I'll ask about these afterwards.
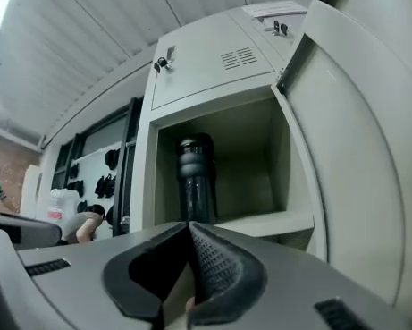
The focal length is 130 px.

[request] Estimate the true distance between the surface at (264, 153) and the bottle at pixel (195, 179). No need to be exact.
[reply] About 40 centimeters
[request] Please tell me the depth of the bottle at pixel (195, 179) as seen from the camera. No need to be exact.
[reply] About 28 centimeters
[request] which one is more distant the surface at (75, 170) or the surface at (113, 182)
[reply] The surface at (75, 170)
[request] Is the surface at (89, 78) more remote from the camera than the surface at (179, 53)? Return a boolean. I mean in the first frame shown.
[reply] True
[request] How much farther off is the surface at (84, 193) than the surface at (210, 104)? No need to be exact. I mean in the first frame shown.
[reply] About 132 centimeters
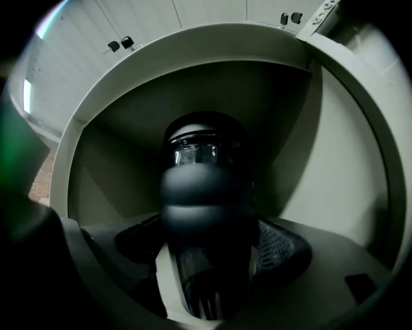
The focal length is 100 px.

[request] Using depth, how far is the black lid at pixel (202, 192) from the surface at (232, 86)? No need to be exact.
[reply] About 11 centimeters
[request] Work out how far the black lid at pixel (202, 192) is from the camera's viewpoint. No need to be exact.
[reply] About 7 centimeters
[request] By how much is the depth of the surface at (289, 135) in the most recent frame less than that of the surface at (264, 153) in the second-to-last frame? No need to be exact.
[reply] 47 centimeters
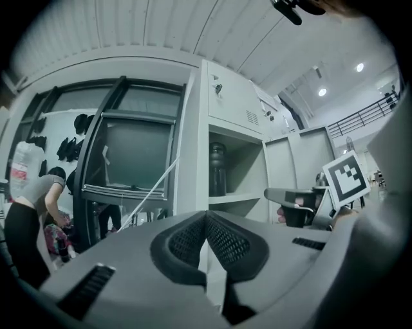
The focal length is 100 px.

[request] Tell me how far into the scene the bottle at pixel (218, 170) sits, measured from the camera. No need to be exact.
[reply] About 36 centimeters
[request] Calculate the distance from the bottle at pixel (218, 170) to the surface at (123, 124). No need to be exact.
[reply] About 126 centimeters
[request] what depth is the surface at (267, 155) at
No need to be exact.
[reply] About 36 centimeters
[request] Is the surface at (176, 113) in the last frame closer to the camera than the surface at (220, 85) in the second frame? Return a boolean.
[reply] False
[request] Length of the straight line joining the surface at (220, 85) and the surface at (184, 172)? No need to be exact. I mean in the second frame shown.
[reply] About 9 centimeters
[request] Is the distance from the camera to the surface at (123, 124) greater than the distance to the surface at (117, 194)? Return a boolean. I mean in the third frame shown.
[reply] True
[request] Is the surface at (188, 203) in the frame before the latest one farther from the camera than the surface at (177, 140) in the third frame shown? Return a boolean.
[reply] False
